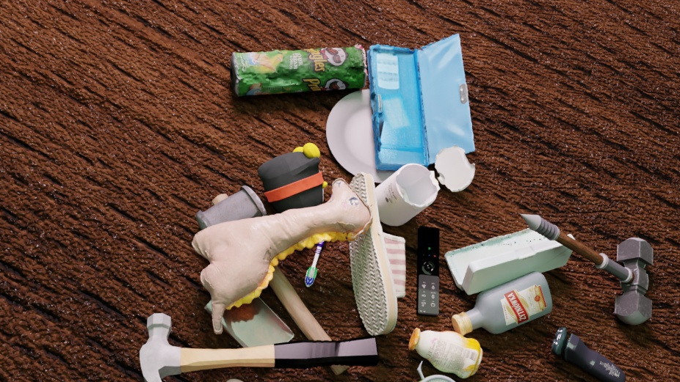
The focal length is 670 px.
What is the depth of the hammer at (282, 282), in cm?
102.1
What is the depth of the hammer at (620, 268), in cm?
107.1
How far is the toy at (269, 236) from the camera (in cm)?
97.1
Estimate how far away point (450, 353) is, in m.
0.999
